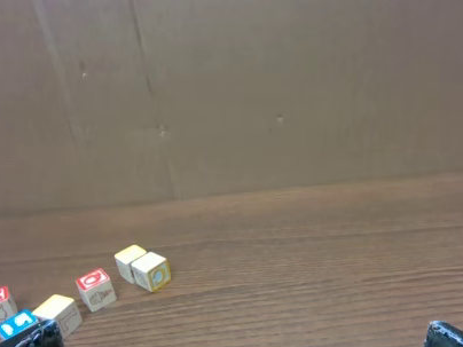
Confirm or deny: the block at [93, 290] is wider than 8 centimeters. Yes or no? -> no
